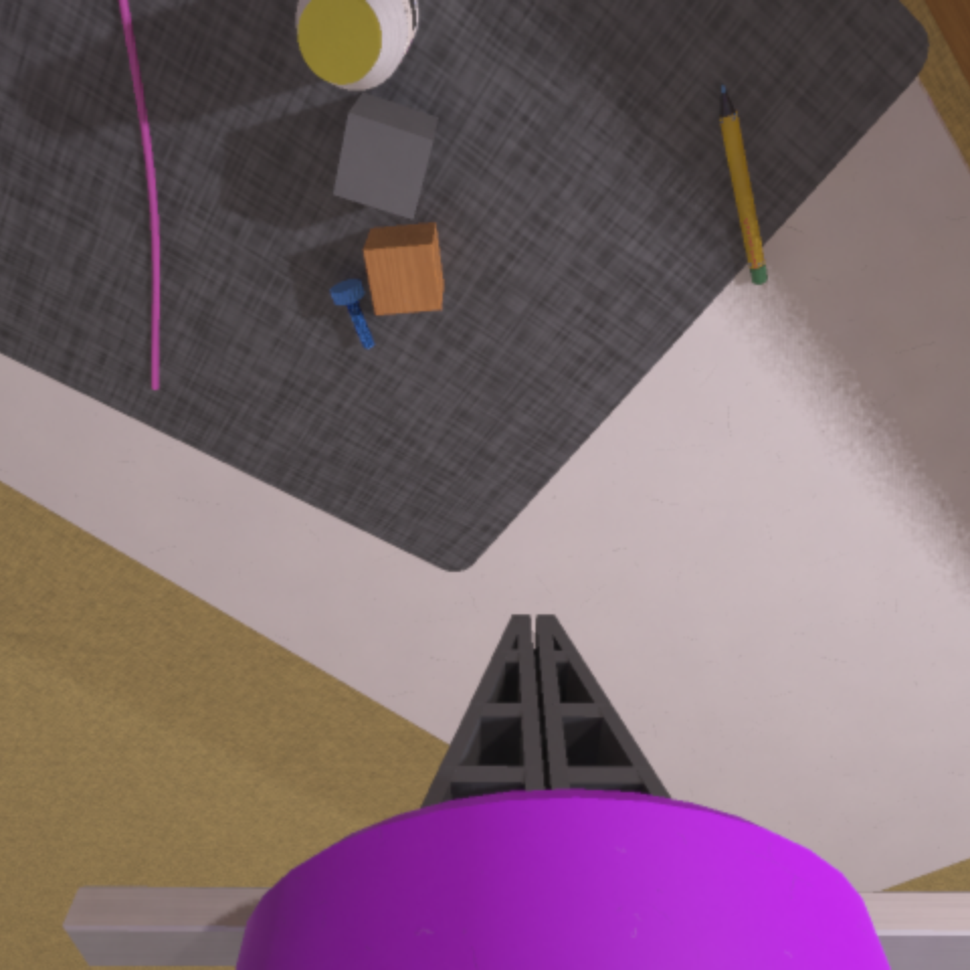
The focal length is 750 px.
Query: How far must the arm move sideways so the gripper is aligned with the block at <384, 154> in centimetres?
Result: 5.9 centimetres left
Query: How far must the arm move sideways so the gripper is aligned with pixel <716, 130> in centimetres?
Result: 11.4 centimetres right
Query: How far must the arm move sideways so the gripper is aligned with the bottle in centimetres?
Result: 5.8 centimetres left
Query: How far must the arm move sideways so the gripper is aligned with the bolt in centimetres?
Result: 9.0 centimetres left
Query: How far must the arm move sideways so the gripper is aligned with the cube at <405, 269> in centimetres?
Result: 5.5 centimetres left
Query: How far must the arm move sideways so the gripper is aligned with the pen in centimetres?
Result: 13.1 centimetres right
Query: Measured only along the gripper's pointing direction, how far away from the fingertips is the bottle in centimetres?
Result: 21.7 centimetres
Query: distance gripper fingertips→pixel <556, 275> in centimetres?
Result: 33.9 centimetres
